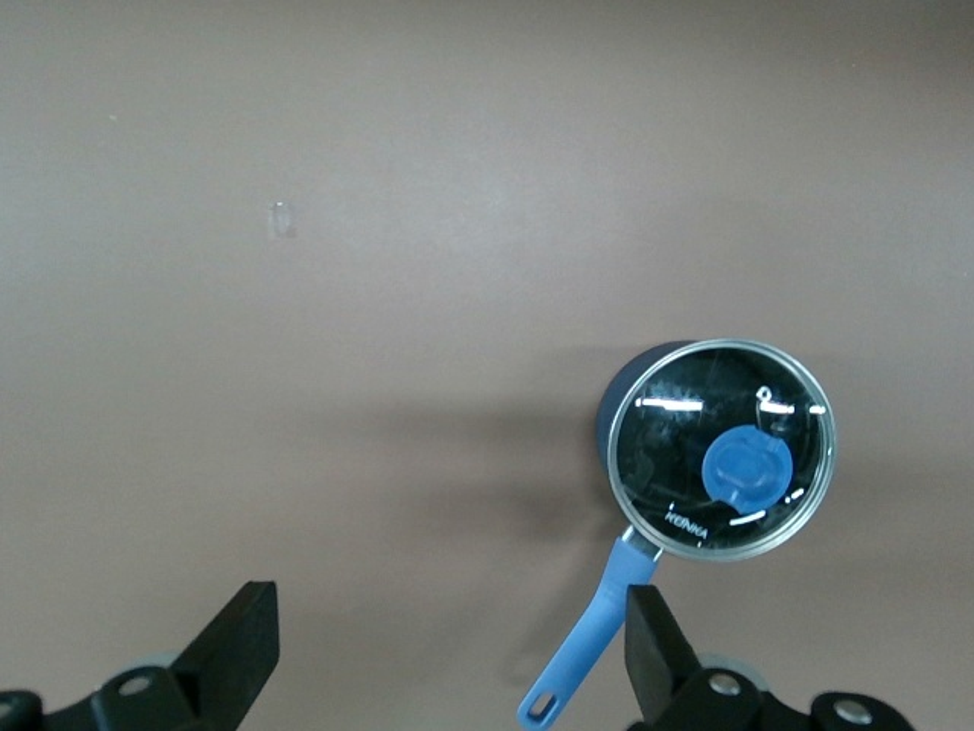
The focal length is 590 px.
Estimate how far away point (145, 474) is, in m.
0.527
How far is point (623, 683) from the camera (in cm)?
55.1
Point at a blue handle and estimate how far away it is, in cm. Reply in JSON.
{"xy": [630, 567], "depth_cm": 45.4}
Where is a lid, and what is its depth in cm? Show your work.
Location: (688, 475)
Endpoints: (607, 450), (834, 450)
Apparent size = 834 - 607 = 227 px
Physical size ≈ 17.4 cm
Depth = focal length · physical size / apparent size = 590 · 17.4 / 227 = 45.2 cm
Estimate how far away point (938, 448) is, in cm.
52.6
